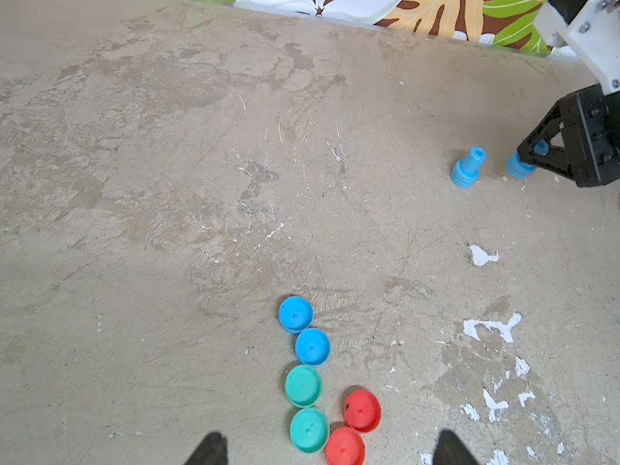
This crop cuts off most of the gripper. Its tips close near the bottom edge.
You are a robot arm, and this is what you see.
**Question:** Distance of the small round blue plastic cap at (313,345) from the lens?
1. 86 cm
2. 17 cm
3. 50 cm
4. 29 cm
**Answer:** 4.

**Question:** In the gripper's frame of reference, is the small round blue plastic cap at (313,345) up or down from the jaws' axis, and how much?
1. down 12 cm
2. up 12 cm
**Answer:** 1.

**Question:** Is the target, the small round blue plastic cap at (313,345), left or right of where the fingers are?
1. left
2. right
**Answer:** 1.

